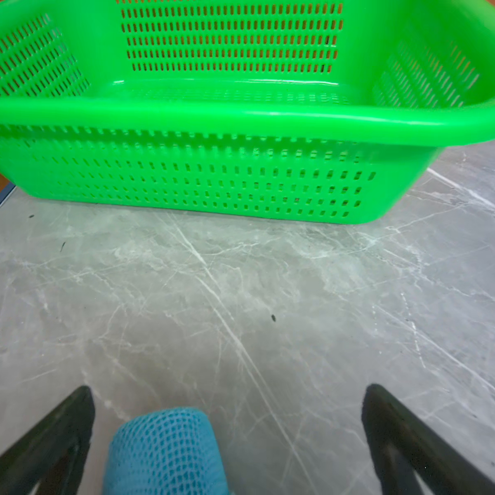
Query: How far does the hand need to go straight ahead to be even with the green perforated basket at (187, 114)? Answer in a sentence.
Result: The forward distance from the fingertips along the approach axis to the green perforated basket at (187, 114) is 6.4 cm.
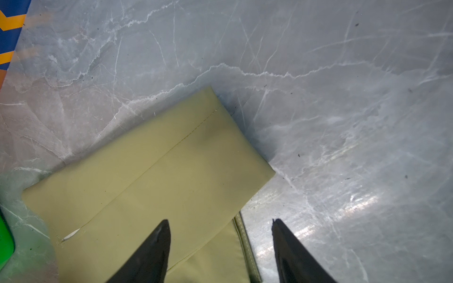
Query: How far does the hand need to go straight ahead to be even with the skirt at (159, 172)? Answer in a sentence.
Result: The forward distance from the fingertips along the approach axis to the skirt at (159, 172) is 9.0 cm.
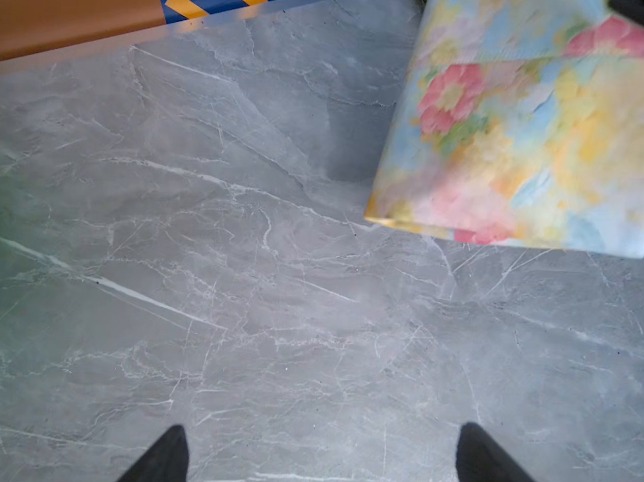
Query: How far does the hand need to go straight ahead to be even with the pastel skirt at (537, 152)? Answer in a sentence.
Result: The forward distance from the fingertips along the approach axis to the pastel skirt at (537, 152) is 14.8 cm.
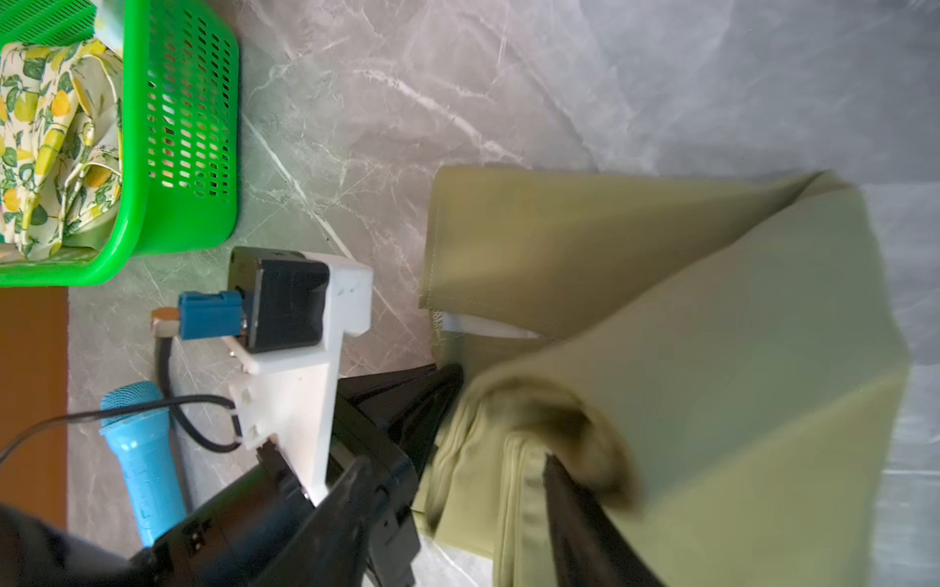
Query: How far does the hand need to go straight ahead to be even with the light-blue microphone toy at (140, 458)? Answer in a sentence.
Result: The forward distance from the fingertips along the approach axis to the light-blue microphone toy at (140, 458) is 14.1 cm.
